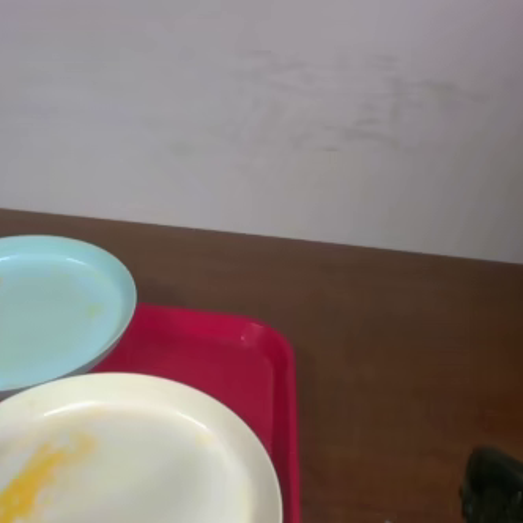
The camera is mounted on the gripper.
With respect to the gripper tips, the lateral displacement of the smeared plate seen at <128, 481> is 51 mm to the left.
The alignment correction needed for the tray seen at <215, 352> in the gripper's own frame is 3 mm to the left and 152 mm down.
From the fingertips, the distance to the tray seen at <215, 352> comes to 319 mm.
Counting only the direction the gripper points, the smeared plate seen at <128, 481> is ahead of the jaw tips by 147 mm.
